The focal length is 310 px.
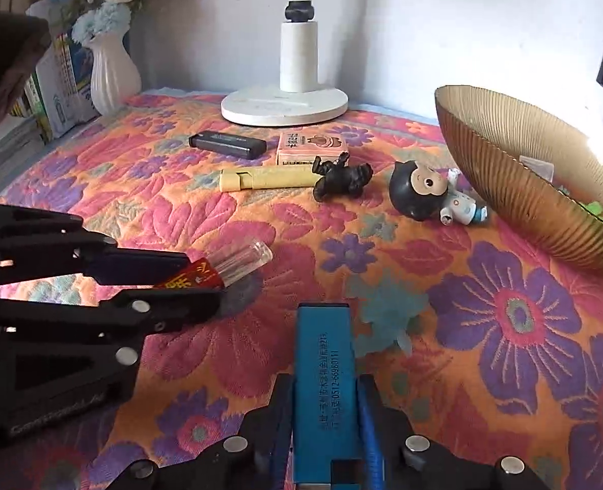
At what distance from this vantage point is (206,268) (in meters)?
0.15

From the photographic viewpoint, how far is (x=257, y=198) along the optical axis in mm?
223

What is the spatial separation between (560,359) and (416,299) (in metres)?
0.10

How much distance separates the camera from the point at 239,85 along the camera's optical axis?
496mm

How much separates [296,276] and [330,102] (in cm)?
26.6

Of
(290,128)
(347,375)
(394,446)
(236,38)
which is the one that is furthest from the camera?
(236,38)

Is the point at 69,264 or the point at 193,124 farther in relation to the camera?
the point at 193,124

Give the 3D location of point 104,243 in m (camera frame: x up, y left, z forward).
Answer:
(0.005, 0.093, 0.128)

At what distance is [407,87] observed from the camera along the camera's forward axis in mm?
397

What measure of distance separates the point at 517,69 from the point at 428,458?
463 mm

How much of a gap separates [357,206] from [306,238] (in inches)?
1.96

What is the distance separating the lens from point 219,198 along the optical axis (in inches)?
8.79

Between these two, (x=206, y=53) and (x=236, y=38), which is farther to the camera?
(x=206, y=53)

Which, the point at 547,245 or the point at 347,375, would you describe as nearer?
the point at 347,375

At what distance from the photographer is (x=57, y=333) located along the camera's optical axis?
0.07m

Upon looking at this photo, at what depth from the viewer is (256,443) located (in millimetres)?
72

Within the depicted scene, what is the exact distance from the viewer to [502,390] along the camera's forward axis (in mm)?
113

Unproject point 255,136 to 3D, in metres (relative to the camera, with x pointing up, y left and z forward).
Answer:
(0.113, 0.047, 0.307)

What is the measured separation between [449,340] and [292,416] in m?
0.09

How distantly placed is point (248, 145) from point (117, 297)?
193mm

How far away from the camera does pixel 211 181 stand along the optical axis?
0.24 metres

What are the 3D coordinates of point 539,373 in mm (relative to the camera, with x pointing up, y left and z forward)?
(-61, -124, 118)

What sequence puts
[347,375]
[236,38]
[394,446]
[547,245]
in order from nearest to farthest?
[394,446] → [347,375] → [547,245] → [236,38]
